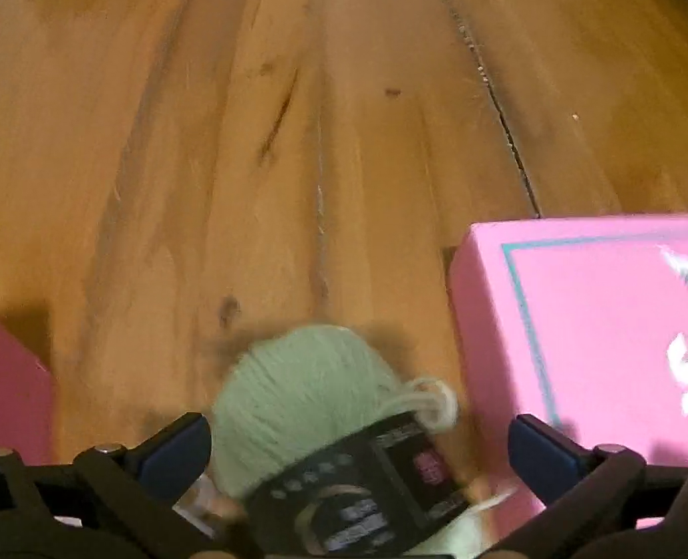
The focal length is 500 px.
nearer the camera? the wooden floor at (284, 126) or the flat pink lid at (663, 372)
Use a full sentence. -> Of the wooden floor at (284, 126) and the flat pink lid at (663, 372), the camera is closer to the flat pink lid.
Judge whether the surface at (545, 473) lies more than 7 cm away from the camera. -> yes
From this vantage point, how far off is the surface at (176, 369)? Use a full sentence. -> The range from the camera to the surface at (176, 369) is 23.7 cm.
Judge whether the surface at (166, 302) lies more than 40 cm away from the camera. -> no
